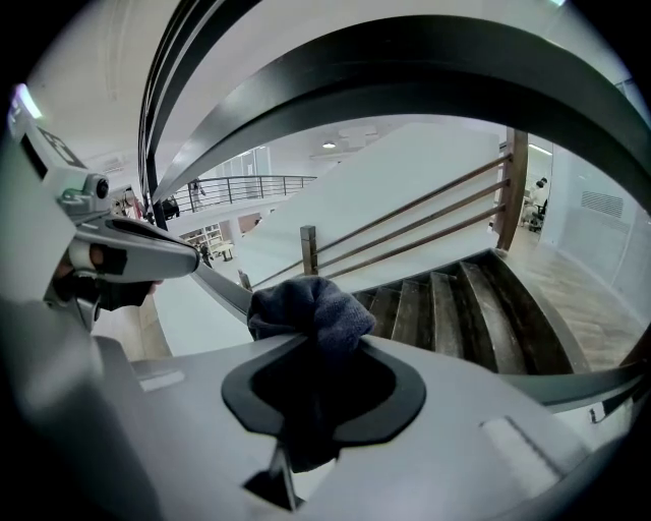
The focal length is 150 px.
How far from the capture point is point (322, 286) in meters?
0.11

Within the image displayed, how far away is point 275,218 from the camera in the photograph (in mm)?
2162

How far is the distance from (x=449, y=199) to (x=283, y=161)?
22.162 feet

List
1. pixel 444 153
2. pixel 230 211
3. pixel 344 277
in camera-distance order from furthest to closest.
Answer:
pixel 230 211
pixel 344 277
pixel 444 153

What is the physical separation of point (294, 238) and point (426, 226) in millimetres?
1609

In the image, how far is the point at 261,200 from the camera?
5064 millimetres

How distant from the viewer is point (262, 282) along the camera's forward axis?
294.2 centimetres

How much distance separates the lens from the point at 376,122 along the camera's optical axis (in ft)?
14.65

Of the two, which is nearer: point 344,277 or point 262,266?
point 344,277

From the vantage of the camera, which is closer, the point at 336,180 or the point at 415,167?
the point at 415,167

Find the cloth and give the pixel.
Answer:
[310, 308]

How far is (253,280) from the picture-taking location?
3199 mm

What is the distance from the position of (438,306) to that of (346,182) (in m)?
1.35

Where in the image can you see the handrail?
(427,82)

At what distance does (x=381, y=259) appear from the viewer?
1.54m

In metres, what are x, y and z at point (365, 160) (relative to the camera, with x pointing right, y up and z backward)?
(0.347, 0.901, -1.287)

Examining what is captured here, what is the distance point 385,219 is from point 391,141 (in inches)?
27.94

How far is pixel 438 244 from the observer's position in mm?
1196

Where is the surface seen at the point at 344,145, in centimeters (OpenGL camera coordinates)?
(68.2, 488.4, -587.2)
